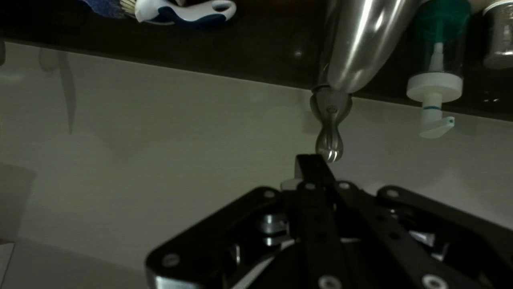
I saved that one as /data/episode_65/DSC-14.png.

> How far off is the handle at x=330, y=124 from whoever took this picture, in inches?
13.1
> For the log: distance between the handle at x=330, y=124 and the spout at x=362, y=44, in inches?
6.6
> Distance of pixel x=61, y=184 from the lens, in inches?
19.2
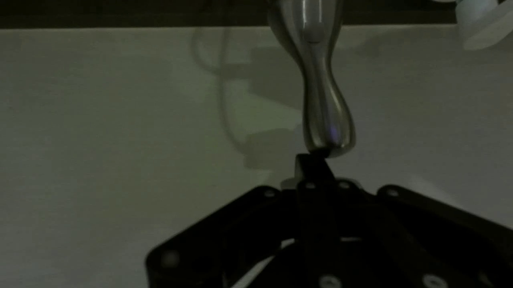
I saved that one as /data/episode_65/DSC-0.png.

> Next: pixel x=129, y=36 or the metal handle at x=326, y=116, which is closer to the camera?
metal handle at x=326, y=116
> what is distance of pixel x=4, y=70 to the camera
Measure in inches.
11.9
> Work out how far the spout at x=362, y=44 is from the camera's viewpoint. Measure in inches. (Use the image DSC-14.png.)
6.7
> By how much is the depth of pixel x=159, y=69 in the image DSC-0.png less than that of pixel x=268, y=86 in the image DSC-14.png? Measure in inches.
6.9
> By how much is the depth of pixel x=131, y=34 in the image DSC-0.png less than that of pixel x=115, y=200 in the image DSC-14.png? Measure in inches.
6.8
